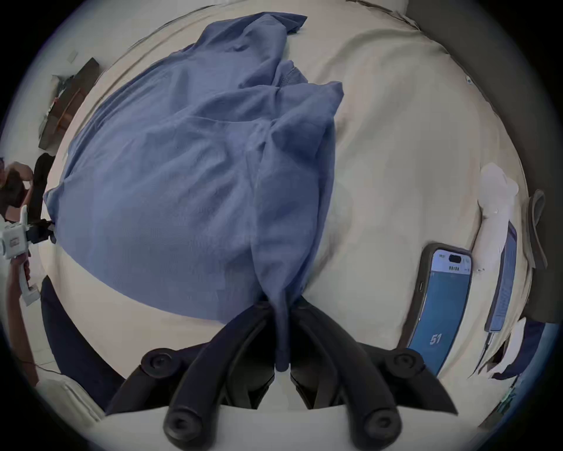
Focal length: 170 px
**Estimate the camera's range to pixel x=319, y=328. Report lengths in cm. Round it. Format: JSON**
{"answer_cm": 7}

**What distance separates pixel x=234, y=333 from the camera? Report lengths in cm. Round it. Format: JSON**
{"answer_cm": 7}

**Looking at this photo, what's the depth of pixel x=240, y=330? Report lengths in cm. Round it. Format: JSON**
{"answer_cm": 7}

